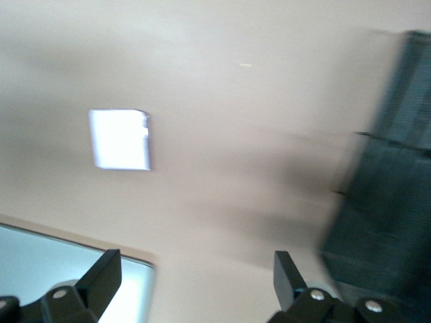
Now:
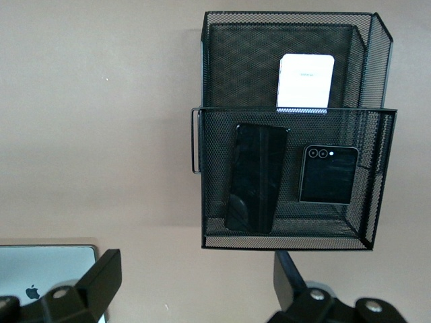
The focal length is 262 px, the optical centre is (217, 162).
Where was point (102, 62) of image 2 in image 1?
[247, 41]
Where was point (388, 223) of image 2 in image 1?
out of view
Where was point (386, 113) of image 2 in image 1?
out of view
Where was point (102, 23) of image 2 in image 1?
out of view
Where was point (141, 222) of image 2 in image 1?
[221, 252]
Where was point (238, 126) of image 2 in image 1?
out of view
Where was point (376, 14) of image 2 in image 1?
out of view
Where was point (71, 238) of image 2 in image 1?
[125, 247]
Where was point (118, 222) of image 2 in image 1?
[191, 244]
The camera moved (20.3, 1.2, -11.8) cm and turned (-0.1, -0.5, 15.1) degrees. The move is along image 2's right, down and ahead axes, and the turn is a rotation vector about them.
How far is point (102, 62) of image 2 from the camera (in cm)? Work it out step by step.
Same point in image 1: (247, 41)
Lens distortion: small
Without the rotation = (247, 41) rotated by (0.1, 0.5, -15.1) degrees = (217, 36)
Parallax in x = 217 - 102 = 115 px
Pixels from centre = 217 - 217 = 0 px
Depth = (focal length * move right - pixels from centre * move ahead) / parallax = (262 * 20.3 - 0 * (-11.8)) / 115 = (5318.6 - 0) / 115 = 5318.6 / 115 = 46.2 cm
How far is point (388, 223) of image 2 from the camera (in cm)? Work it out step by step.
Same point in image 1: out of view, so can't triangulate
Estimated depth ~ 51.9 cm
